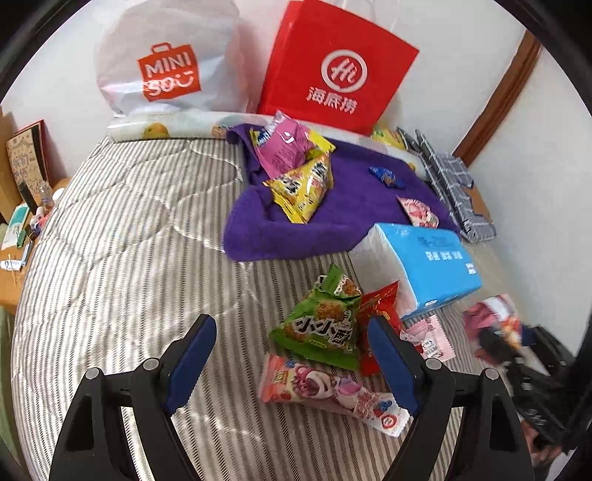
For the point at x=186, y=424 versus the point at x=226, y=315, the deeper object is the point at x=226, y=315.
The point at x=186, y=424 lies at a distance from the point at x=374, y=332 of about one hundred thirty-three millimetres.
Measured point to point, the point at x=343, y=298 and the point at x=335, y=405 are seventy-five millimetres apart.
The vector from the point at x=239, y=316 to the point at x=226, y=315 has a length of ten millimetres.
